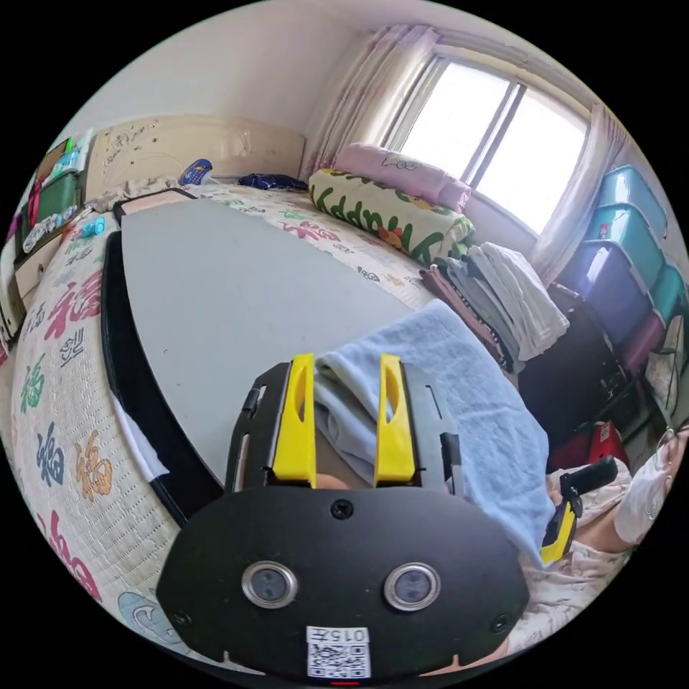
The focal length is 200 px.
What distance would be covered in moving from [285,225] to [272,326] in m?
0.66

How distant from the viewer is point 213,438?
17.4cm

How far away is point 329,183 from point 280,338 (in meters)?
1.44

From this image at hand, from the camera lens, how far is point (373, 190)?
1.04 meters

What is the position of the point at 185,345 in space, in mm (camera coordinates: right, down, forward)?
(-230, -8, 231)

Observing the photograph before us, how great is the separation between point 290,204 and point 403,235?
831 mm

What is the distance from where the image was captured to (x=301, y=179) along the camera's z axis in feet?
6.53

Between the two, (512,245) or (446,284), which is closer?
(446,284)

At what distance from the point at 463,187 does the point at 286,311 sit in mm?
1385

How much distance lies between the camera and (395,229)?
1039 millimetres

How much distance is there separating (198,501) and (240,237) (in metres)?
0.67

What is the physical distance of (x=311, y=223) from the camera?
0.86 m

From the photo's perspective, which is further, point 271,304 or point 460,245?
point 460,245

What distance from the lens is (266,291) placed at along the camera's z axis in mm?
371

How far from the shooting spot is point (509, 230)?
113.9cm

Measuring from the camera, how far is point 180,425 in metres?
0.17

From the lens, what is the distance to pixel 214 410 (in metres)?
0.20

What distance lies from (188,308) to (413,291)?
66.6 centimetres

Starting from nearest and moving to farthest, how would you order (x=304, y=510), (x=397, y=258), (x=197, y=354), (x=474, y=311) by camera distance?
(x=304, y=510), (x=197, y=354), (x=474, y=311), (x=397, y=258)

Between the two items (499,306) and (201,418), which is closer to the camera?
(201,418)

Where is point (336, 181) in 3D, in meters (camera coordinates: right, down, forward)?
(-0.075, -1.198, 1.119)

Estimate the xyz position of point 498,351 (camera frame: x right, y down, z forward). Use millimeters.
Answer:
(560, 0, 618)

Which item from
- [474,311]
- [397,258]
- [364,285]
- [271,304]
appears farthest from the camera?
[397,258]
